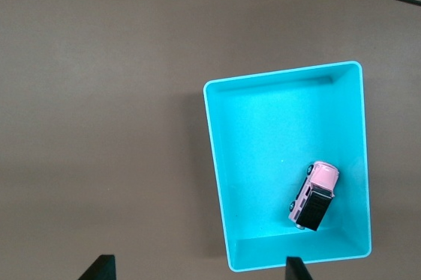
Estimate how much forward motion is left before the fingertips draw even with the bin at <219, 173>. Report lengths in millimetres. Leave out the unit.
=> 322
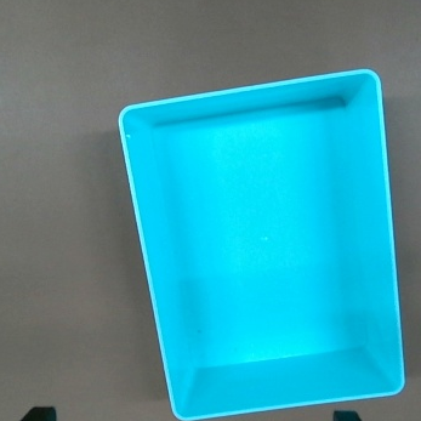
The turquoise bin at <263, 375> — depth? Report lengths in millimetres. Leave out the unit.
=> 544
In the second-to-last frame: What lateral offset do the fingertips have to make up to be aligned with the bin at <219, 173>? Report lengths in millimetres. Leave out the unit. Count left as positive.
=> -9
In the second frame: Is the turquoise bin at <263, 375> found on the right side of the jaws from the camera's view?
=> yep
